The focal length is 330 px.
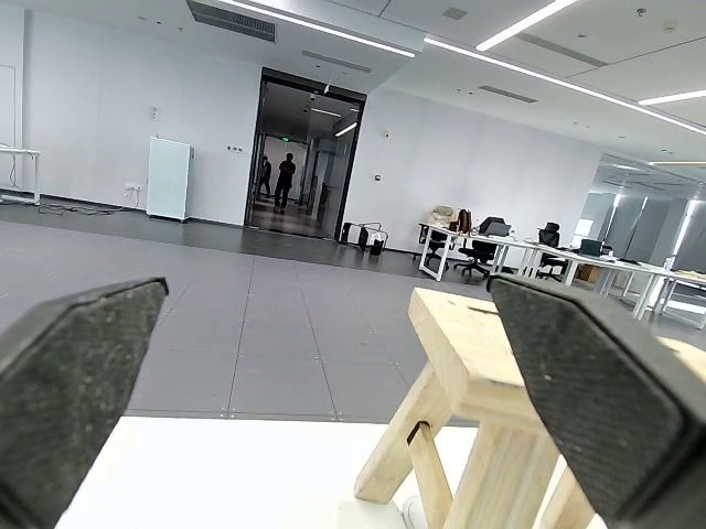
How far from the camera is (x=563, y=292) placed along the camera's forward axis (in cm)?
7.0

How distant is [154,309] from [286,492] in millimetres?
331

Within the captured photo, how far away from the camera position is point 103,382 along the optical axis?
7.0cm

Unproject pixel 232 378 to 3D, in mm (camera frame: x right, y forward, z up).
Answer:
(-598, 1695, -507)

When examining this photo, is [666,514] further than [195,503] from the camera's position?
No

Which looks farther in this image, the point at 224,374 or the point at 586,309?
the point at 224,374

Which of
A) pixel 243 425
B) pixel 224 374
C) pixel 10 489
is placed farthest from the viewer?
pixel 224 374

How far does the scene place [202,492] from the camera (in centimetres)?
32.5

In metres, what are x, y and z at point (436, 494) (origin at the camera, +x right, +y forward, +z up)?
(0.063, 0.246, -0.158)

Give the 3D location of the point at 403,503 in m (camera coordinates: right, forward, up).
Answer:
(0.057, 0.360, -0.241)

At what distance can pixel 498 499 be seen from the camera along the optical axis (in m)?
0.172

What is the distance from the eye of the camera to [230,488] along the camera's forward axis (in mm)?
335

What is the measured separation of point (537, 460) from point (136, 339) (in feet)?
0.586

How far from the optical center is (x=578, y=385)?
64mm

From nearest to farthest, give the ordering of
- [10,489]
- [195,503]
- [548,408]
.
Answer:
[10,489], [548,408], [195,503]

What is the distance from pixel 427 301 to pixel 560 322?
0.185 metres

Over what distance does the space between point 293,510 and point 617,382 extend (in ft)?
1.167

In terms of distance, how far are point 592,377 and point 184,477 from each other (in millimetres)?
391

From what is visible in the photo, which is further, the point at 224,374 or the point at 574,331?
the point at 224,374

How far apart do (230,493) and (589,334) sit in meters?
0.373

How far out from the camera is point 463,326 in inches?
8.55

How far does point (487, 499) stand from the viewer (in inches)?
6.87

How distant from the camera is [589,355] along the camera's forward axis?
0.198 feet
